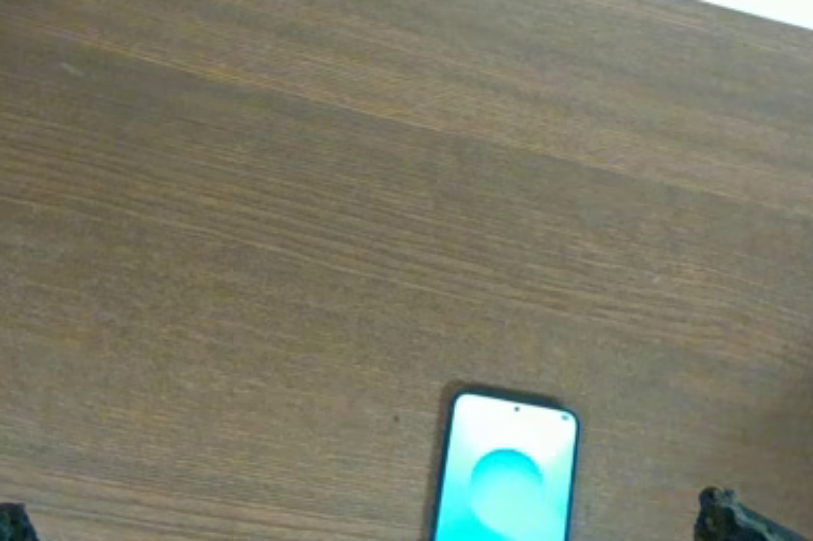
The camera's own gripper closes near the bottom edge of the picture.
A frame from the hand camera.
Q1. How much space is there between your fingertips and the phone?
A1. About 308 millimeters.

